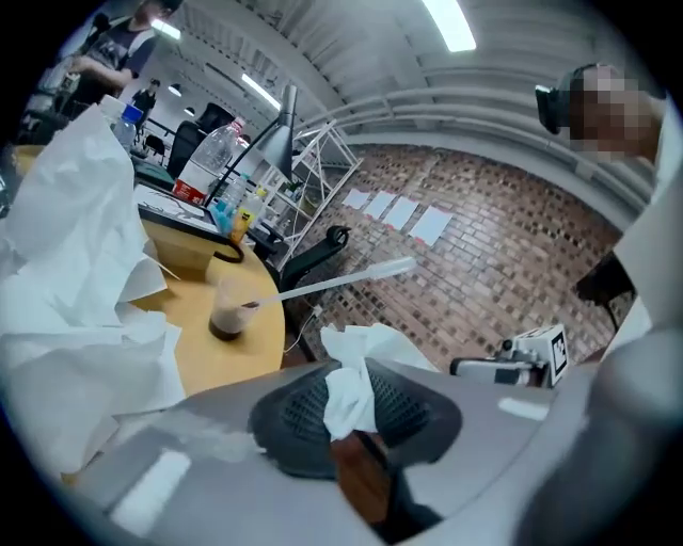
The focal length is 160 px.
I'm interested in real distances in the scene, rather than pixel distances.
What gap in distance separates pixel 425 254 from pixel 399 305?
404mm

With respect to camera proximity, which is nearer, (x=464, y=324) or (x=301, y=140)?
(x=464, y=324)

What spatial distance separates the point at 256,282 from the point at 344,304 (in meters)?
0.955

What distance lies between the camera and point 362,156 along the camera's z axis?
1.889 m

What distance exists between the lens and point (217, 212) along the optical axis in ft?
1.352

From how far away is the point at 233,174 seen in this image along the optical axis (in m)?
3.234

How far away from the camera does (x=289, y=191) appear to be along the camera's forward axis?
175.5cm

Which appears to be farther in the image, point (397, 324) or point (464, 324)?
point (397, 324)

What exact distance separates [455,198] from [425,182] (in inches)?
13.08

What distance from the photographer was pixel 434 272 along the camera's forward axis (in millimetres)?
990

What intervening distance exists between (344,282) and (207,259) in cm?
28.9

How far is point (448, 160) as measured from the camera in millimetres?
1145

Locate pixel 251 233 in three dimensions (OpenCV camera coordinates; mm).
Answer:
(-519, -245, 789)

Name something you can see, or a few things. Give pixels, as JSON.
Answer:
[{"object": "tissue", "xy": [347, 392]}]

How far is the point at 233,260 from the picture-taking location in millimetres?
398

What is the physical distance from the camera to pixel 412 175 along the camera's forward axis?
132.5cm

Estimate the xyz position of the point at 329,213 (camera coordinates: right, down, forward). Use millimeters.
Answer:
(-204, -762, 1832)

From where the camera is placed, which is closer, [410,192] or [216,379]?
[216,379]
